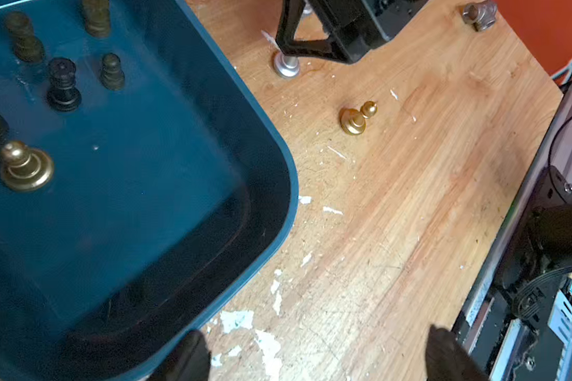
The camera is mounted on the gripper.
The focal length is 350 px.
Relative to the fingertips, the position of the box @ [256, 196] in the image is higher.
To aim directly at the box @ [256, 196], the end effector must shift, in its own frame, down.
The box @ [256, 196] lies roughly 17.2 cm from the fingertips.
